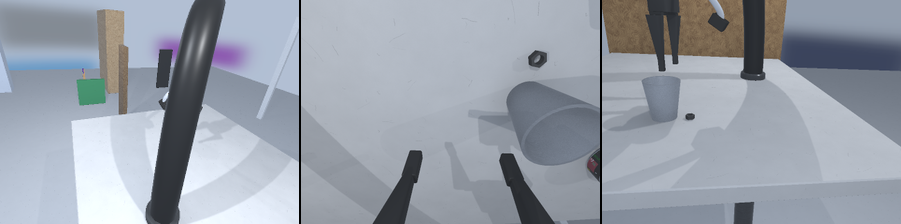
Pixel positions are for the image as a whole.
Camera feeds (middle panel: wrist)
Find the distance between the cup located at 557,129 and the camera.
A: 29.7 cm B: 16.7 cm C: 94.2 cm D: 52.9 cm

B

So how far away from us is the nut located at 540,60 in this picture?
A: 23.8 cm B: 16.6 cm

B

Estimate depth: pixel 308,117.
A: 42.9 cm B: 11.1 cm C: 21.8 cm

C

Would you say pixel 326,2 is behind pixel 352,213, depth-wise, from the camera's view?
A: No B: Yes

A

What's the depth of pixel 538,56 in this frame?
A: 16.7 cm B: 31.3 cm

A

distance from camera to pixel 502,100?
A: 11.3 cm B: 19.7 cm

B

